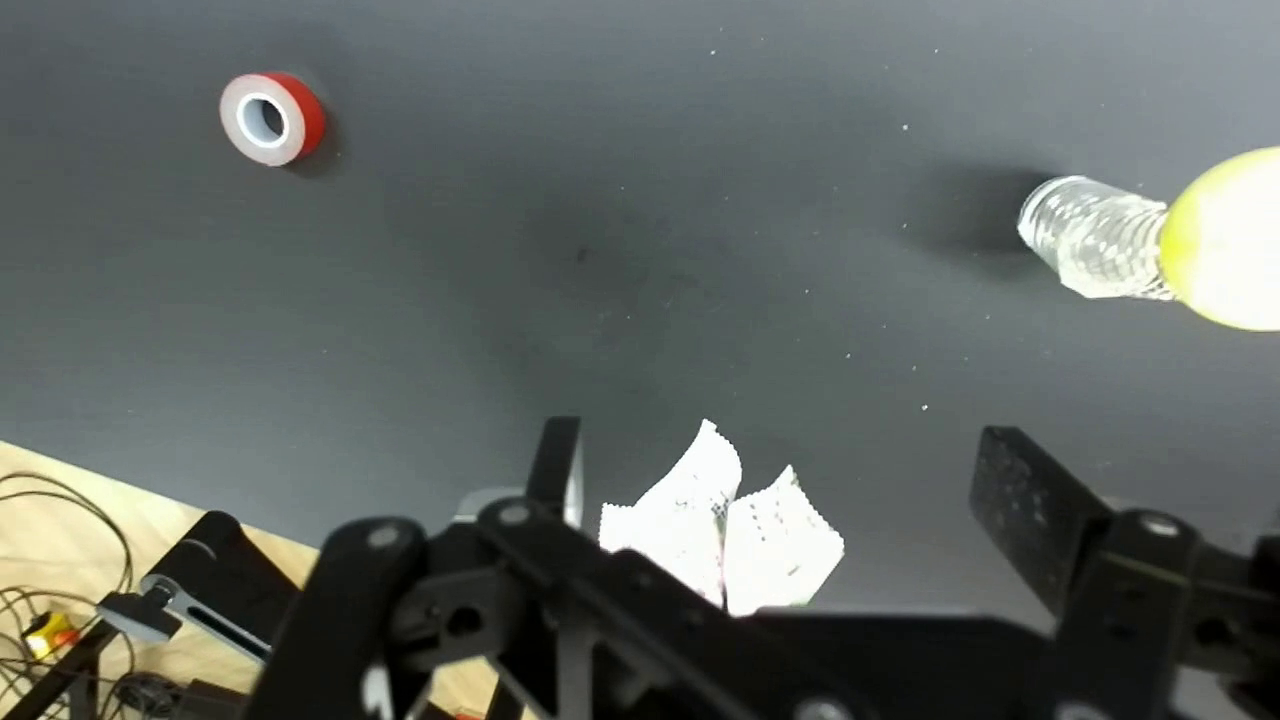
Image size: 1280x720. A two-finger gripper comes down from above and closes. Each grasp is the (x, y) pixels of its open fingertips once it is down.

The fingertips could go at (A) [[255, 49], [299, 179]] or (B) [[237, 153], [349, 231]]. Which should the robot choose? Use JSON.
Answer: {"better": "A", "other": "slips"}

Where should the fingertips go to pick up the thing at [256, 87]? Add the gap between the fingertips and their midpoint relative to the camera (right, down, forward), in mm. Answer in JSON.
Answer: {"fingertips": [[250, 54], [306, 174]], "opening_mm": 73, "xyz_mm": [-226, -154, 455]}

